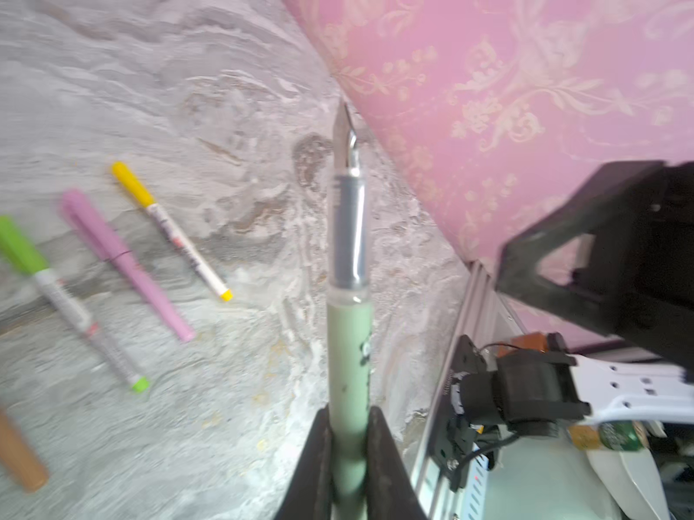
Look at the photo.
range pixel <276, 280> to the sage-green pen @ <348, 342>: 0.256 meters.
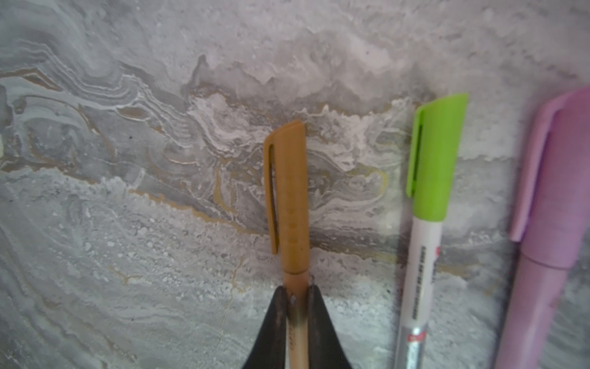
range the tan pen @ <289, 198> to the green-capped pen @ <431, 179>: 0.052 meters.
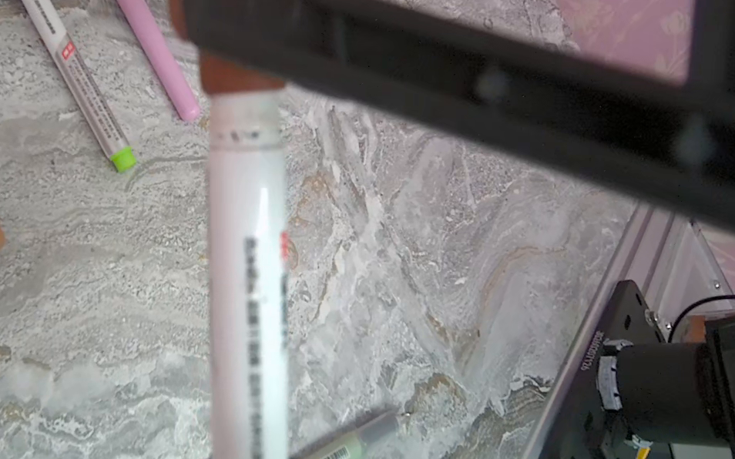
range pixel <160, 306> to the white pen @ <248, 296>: 0.168 meters.
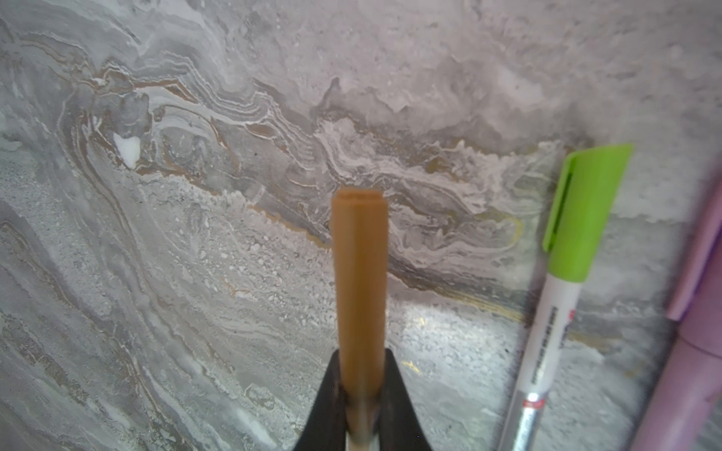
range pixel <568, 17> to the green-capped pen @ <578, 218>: 0.059 meters.
